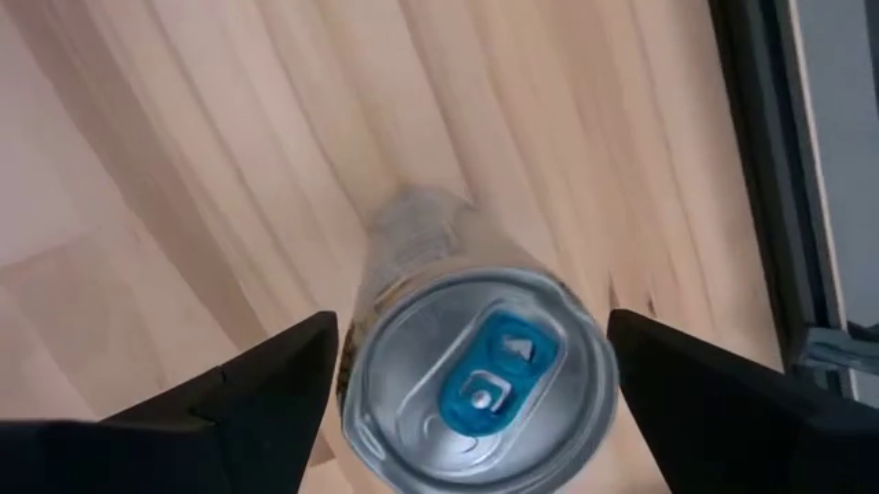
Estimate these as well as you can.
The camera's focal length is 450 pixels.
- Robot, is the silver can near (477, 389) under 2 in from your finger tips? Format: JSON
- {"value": true}
